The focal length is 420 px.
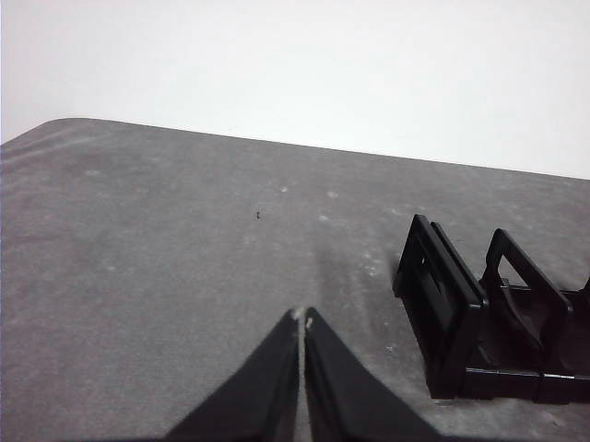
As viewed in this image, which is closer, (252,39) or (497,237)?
(497,237)

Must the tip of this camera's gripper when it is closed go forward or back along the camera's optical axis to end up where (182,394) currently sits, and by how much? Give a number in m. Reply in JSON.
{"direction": "forward", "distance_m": 0.137}

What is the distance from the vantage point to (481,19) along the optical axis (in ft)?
2.15

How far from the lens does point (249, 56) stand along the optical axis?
2.221ft

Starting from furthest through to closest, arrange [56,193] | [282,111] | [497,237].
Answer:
[282,111], [56,193], [497,237]

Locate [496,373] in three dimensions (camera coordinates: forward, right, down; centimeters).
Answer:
(28.1, 12.9, 10.1)

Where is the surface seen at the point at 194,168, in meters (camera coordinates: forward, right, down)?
(0.587, -0.150, -0.075)

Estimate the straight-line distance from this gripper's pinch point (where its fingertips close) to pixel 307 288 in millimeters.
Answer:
251

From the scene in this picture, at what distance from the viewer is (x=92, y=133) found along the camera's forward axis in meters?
0.65

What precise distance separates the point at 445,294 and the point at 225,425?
242 mm

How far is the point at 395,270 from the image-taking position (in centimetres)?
41.9

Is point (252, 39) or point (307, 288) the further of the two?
point (252, 39)

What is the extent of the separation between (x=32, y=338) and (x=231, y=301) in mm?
138

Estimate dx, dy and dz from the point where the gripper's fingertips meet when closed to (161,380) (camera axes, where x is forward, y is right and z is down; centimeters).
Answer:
(14.4, -9.0, 7.2)

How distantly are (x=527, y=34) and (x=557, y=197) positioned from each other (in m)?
0.26

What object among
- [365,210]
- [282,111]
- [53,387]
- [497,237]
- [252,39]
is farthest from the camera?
[282,111]

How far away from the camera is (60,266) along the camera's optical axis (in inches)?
13.96

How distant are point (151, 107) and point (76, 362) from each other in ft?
1.76

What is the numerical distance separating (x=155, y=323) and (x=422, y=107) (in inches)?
23.01

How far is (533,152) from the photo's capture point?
76.2 centimetres

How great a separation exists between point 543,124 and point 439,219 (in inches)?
14.07

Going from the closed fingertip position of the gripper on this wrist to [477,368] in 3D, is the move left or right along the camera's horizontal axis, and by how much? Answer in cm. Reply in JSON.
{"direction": "right", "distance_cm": 11.5}

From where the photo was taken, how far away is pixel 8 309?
30.3cm

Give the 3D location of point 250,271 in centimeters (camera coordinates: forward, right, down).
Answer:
(38.4, -4.7, 4.6)

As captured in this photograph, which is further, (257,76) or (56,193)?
(257,76)

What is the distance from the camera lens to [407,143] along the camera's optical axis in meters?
0.75

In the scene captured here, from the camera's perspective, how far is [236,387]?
0.08 metres
